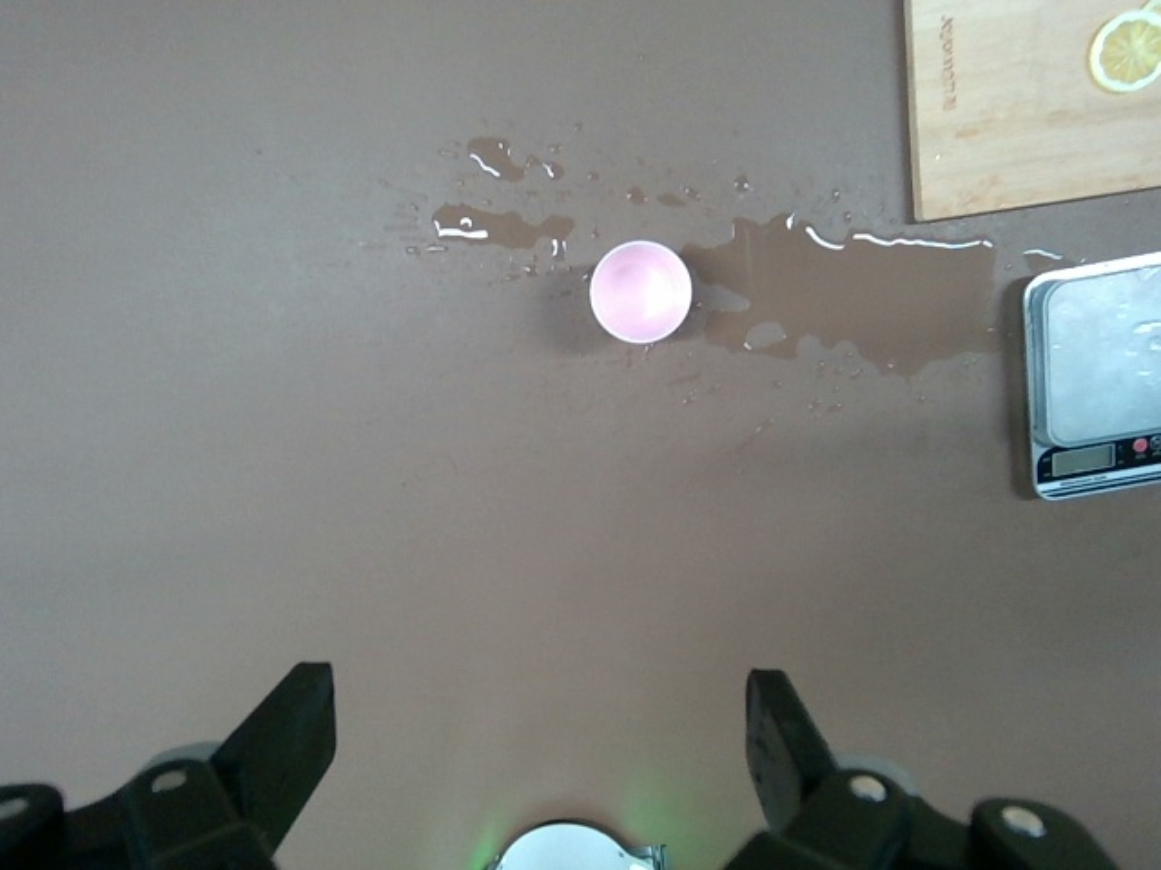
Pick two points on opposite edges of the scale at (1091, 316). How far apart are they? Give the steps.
Actual size ≈ 20.4 cm
Edge pixels: (1092, 265), (1092, 493)
Size in pixels = 493 − 265 = 228 px
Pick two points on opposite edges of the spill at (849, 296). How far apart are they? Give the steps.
Actual size ≈ 25.6 cm
Edge pixels: (701, 278), (987, 313)
Size in pixels = √((987 − 701)² + (313 − 278)²) = 288 px
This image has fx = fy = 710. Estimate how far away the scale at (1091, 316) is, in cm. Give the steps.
Depth = focal length × actual size ÷ size in pixels = 710 × 20.4 ÷ 228 = 63.5 cm
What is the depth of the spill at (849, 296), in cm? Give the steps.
Depth = focal length × actual size ÷ size in pixels = 710 × 25.6 ÷ 288 = 63.1 cm
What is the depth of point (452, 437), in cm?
64.5
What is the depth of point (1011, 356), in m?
0.62
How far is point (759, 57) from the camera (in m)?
0.57
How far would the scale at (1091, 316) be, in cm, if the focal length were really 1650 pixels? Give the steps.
Depth = focal length × actual size ÷ size in pixels = 1650 × 20.4 ÷ 228 = 147.6 cm
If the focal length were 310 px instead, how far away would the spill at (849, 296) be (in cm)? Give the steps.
Depth = focal length × actual size ÷ size in pixels = 310 × 25.6 ÷ 288 = 27.6 cm
